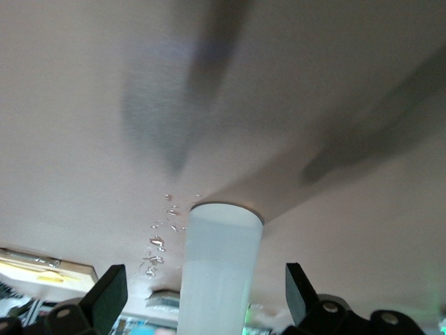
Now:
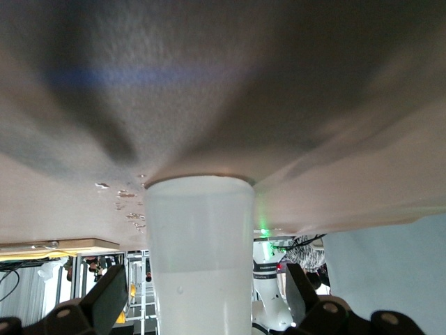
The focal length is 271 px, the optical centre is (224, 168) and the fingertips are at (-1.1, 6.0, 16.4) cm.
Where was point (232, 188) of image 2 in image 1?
[250, 224]
